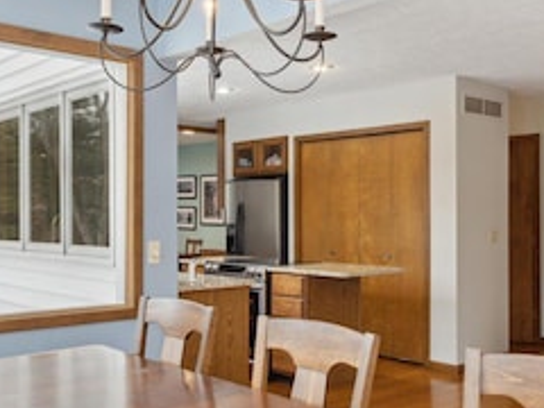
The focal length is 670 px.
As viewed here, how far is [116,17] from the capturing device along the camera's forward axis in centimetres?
338

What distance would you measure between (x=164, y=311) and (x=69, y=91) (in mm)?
2126

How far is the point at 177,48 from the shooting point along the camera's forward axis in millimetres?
3472

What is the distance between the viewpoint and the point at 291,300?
16.4 ft

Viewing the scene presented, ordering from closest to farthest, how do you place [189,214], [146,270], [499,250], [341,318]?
[146,270]
[341,318]
[499,250]
[189,214]

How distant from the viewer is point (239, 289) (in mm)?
4335

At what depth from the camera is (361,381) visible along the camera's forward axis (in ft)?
5.73

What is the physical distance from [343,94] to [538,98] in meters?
2.01

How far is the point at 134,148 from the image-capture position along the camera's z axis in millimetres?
3424

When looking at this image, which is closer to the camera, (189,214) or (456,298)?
(456,298)

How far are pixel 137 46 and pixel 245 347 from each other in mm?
2056

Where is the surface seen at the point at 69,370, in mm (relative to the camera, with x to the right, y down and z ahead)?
(-670, 550, 2178)

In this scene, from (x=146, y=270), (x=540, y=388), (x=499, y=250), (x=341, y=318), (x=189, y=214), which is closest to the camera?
(x=540, y=388)

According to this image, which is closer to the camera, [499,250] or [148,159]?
[148,159]

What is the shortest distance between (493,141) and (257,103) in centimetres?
239

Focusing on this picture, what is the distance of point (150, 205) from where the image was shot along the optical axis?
3478 mm

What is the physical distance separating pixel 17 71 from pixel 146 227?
4.90ft

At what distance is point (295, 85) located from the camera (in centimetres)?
625

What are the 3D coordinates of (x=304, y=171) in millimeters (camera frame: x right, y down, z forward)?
(327, -329, 6889)

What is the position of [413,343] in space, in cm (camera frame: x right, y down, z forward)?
(122, 121, 583)

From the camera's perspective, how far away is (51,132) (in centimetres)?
424

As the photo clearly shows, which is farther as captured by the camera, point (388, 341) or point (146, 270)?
point (388, 341)

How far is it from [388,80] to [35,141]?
303 centimetres
